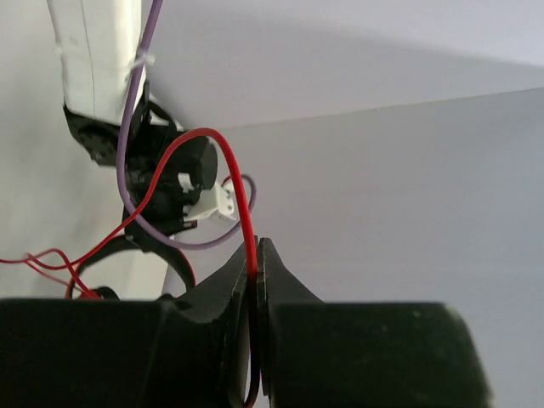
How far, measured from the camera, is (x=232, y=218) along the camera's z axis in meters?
0.487

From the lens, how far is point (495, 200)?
642 millimetres

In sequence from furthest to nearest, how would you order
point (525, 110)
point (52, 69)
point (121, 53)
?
point (525, 110)
point (52, 69)
point (121, 53)

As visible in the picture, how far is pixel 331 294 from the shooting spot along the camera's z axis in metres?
0.690

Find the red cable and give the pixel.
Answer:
[240, 195]

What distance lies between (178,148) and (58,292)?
14.96 inches

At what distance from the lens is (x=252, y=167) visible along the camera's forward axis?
89.7 centimetres

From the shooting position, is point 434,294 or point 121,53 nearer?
point 121,53

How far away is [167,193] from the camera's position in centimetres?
43.0

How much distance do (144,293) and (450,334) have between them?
797 millimetres

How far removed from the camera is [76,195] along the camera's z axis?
1.985ft

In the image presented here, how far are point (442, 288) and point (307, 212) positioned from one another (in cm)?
32.2

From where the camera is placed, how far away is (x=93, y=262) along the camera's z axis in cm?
48.0

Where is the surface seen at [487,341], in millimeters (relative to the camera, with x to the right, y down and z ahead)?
(365, 224, 558)

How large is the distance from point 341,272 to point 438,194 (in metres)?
0.260

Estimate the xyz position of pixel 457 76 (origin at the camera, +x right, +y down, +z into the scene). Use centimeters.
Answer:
(38.6, -27.7, 68.6)

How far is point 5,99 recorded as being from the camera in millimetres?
505
